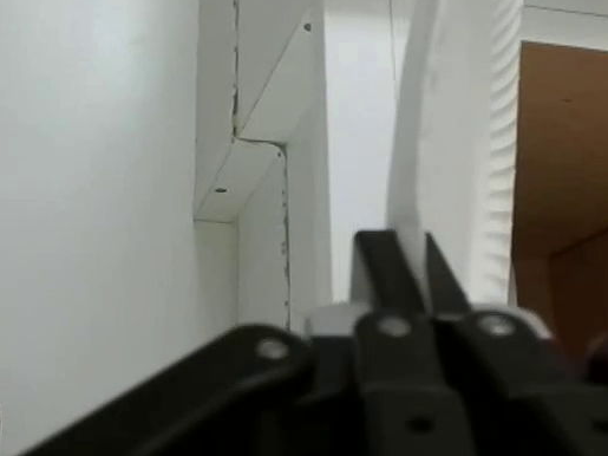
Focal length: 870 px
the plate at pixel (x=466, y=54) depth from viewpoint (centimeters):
17.4
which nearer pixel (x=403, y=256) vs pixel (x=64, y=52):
pixel (x=403, y=256)
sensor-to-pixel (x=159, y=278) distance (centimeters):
67.8
